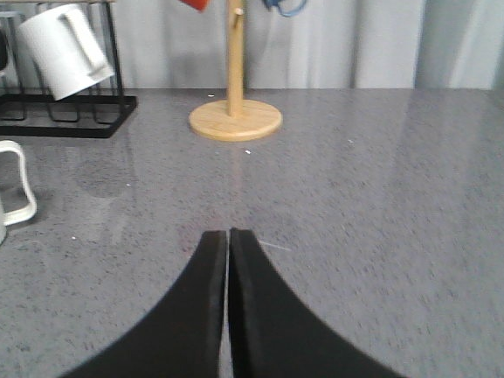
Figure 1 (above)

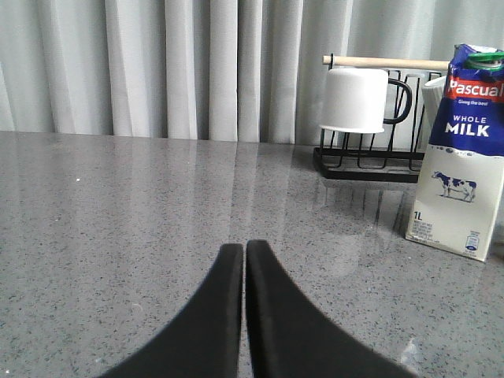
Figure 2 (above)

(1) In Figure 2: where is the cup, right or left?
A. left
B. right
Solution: B
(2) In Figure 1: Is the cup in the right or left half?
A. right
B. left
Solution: B
